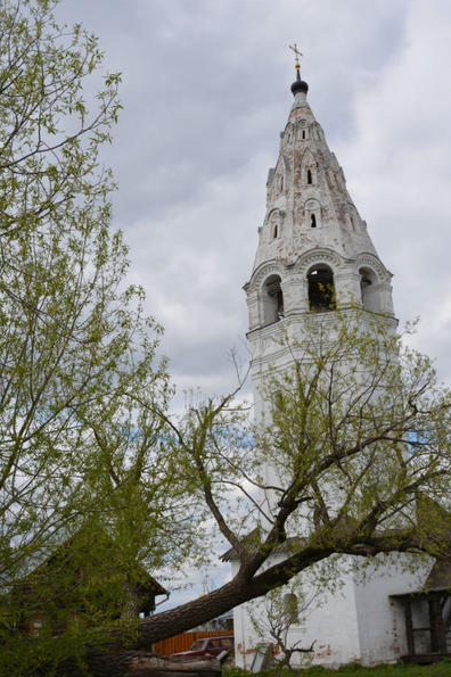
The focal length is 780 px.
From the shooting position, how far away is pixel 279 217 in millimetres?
26074

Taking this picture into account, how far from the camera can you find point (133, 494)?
26.7 feet

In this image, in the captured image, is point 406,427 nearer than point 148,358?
No

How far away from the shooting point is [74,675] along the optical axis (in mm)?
9645

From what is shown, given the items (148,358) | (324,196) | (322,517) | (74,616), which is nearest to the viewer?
(74,616)

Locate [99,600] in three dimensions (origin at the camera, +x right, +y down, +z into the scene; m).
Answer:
(-1.14, 2.39, 7.31)

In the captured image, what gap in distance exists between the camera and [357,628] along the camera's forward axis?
21.1 m

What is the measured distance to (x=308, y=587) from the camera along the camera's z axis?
21.5 meters

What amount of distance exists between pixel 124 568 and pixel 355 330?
6097 mm

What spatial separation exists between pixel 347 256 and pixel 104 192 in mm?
18165

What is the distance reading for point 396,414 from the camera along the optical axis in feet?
39.3

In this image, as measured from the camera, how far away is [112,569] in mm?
6954

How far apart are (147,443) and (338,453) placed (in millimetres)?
2778

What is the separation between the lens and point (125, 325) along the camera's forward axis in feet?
25.1

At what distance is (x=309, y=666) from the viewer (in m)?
21.1

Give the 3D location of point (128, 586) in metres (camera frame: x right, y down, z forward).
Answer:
(-1.15, 2.94, 9.48)

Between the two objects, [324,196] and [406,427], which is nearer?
[406,427]

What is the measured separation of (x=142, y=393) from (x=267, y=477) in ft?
46.9

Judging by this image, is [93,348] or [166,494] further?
[166,494]

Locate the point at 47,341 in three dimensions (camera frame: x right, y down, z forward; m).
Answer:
(-1.52, 0.03, 6.77)

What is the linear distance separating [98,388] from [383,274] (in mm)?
19358

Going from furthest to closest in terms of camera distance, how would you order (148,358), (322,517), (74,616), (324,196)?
(324,196)
(322,517)
(148,358)
(74,616)

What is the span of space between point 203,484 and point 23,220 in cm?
631
